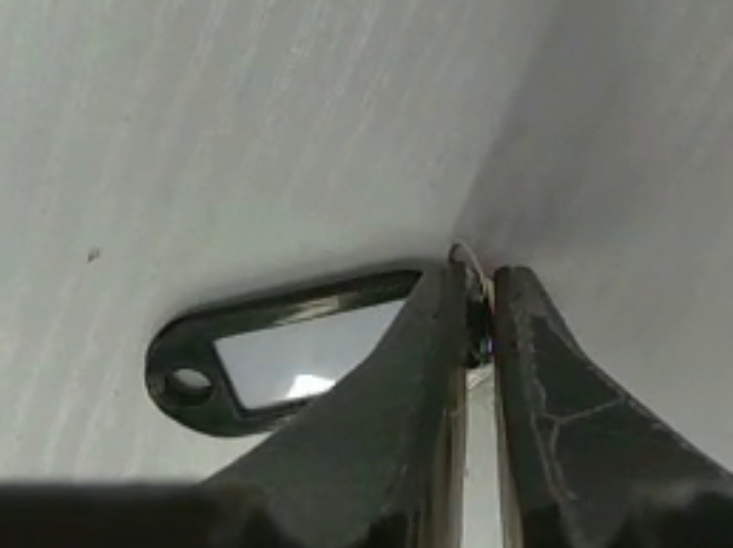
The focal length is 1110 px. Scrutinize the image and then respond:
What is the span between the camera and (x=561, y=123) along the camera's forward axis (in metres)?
0.144

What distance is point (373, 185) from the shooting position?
15.0cm

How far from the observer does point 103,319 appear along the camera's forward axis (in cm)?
16.2

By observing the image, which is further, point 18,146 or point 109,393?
point 109,393

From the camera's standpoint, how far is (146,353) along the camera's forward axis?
0.542ft

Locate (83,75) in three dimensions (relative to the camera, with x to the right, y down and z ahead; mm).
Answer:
(-35, -25, 142)

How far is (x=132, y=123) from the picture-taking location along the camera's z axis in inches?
5.73

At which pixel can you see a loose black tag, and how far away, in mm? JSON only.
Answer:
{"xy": [277, 356], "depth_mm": 164}

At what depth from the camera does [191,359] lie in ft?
0.538

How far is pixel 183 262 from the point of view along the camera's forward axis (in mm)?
157

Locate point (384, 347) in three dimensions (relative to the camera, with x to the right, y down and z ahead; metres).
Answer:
(0.002, 0.007, 0.113)

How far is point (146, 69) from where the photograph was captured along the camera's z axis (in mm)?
141

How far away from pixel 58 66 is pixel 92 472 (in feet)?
0.219

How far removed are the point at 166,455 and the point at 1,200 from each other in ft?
0.156

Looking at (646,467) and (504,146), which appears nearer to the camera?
(646,467)

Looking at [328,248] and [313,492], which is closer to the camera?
[313,492]

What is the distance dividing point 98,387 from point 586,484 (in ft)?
0.345

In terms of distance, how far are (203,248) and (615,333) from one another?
0.060 m
